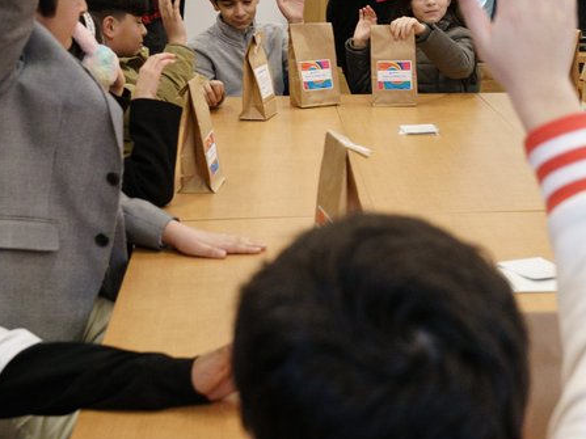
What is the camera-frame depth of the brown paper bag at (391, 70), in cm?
361.1
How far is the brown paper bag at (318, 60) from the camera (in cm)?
359.4
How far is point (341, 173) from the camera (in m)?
1.89
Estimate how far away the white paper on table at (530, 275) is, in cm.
191.3
